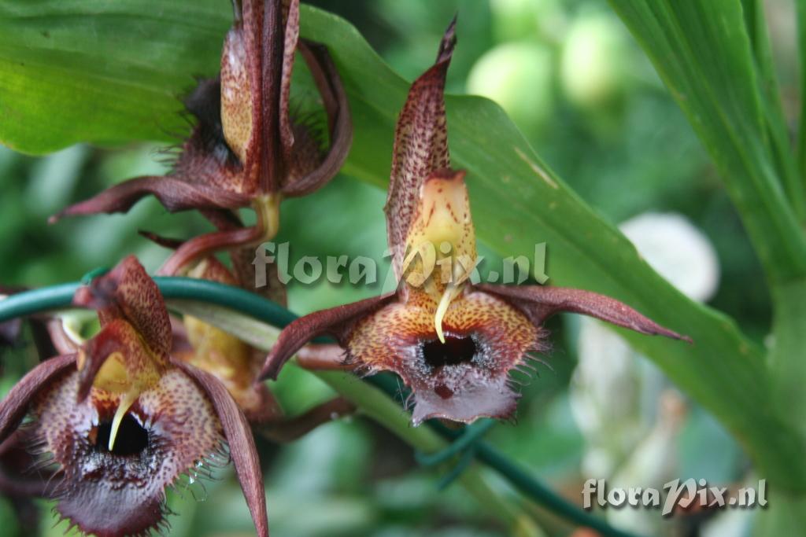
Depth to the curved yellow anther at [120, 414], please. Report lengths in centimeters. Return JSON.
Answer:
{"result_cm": 19.4}
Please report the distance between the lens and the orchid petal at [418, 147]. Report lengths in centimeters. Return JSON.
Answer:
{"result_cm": 20.8}
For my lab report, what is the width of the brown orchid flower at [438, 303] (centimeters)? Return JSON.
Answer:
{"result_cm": 6.8}
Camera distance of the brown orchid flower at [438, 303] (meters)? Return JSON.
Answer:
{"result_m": 0.207}
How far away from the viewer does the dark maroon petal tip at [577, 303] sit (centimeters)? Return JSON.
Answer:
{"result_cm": 19.6}
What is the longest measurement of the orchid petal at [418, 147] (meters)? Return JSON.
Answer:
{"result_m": 0.045}
